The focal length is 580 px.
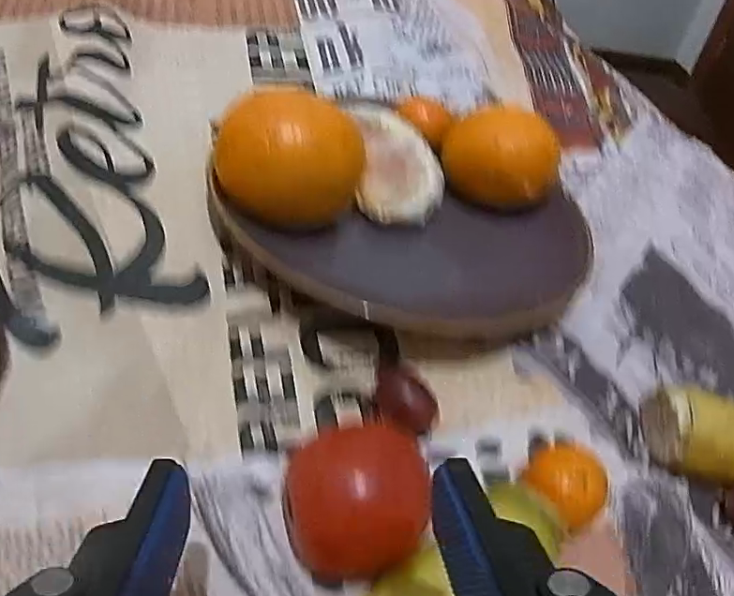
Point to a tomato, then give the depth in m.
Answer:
[357, 500], 0.155 m

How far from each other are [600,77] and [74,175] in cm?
42.3

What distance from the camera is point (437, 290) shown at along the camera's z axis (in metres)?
0.252

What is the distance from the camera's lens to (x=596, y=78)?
0.449m

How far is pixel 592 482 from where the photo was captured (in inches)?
7.32

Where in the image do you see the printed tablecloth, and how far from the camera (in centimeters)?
[88,510], 16.7 centimeters

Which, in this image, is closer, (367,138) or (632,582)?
(632,582)

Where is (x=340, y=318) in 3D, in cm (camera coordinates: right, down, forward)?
(-1.1, 0.8, 24.3)

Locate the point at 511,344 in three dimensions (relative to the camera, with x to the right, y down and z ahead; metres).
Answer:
(0.063, 0.020, 0.246)

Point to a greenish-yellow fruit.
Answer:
(529,519)

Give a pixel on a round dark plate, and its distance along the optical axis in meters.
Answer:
(407, 275), 0.257 meters

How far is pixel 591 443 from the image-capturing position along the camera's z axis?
22.2 cm

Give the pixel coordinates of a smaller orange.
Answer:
(426, 118)

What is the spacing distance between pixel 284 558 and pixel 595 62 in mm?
485

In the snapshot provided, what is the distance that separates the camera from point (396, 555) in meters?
0.159

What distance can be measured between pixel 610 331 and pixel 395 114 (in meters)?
0.165

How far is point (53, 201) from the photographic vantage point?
0.245 metres

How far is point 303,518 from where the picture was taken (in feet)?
0.513

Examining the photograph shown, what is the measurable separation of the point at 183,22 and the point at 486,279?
29.9 cm

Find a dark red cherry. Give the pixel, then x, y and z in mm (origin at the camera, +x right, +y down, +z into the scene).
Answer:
(407,399), at (15, 37, 210)

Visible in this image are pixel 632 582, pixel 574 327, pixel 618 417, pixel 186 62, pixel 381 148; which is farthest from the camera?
pixel 186 62

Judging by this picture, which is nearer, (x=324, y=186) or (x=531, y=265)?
(x=324, y=186)

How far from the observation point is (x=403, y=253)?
268 mm
